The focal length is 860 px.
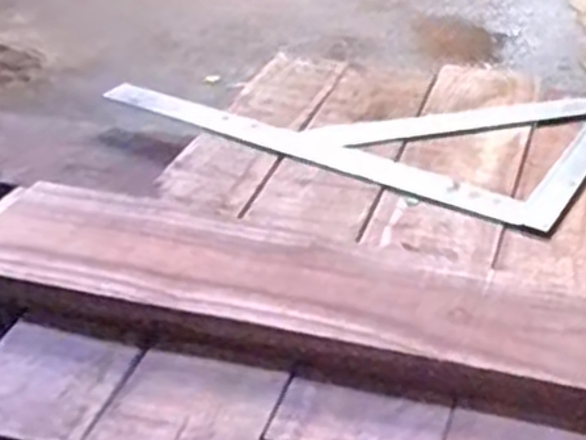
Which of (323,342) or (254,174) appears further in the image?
(254,174)

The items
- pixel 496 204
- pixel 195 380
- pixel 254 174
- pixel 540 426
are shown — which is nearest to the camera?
pixel 540 426

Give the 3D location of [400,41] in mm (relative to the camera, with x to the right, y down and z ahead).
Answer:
(326, -543, 2599)

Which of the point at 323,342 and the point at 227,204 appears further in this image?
the point at 227,204

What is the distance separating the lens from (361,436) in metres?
0.68

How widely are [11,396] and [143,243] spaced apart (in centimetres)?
16.1

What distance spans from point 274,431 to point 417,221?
0.29 metres

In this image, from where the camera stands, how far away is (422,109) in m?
1.09

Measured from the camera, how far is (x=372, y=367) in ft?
2.31

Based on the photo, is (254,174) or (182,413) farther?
(254,174)

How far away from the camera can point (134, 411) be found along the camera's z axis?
72.2 centimetres

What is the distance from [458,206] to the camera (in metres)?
0.91

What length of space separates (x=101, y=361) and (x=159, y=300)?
6.6 centimetres

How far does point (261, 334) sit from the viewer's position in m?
0.74

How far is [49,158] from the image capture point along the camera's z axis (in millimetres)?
1124

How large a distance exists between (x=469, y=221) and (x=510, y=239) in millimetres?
50

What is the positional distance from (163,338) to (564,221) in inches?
16.04

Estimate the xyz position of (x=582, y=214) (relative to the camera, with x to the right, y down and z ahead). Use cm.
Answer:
(30.4, -0.4, 87.8)

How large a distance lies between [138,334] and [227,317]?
0.08 metres

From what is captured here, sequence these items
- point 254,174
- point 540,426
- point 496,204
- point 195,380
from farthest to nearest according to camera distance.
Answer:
point 254,174 → point 496,204 → point 195,380 → point 540,426

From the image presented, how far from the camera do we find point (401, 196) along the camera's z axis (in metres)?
0.93

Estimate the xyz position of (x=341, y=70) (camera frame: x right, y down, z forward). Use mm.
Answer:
(68, -205, 1188)

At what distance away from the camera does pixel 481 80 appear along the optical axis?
3.787 feet
